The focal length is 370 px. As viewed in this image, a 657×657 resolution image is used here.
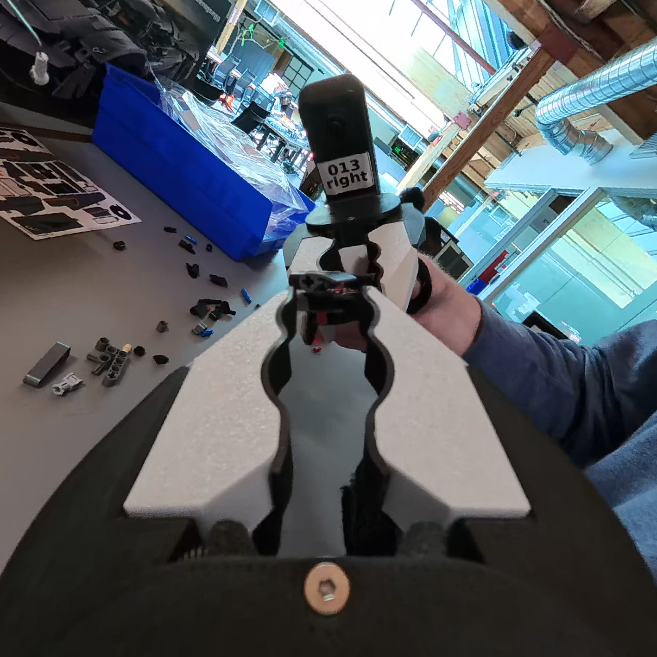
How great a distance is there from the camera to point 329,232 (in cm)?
26.6

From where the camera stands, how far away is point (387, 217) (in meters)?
0.262

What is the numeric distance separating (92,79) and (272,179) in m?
0.271

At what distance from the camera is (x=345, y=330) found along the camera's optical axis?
0.981 ft

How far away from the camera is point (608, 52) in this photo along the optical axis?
328.9 centimetres

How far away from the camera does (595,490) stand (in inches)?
2.55

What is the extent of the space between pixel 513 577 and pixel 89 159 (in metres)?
0.599

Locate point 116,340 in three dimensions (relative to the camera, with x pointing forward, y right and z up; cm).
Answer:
(28.9, -16.2, -0.8)

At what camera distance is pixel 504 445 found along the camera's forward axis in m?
0.073

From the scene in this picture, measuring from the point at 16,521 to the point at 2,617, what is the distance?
164mm

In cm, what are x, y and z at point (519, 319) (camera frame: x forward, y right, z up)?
(369.6, 190.7, 10.0)

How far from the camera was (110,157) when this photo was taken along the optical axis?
1.728 feet

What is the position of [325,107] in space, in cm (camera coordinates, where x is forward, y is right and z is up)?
(24.4, -0.1, 14.5)

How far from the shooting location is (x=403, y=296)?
0.193m

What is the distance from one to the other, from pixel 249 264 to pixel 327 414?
27.4 cm

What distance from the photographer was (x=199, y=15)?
1.847 ft

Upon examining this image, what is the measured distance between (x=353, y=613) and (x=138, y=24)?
68.8 centimetres

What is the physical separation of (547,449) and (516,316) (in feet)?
13.733
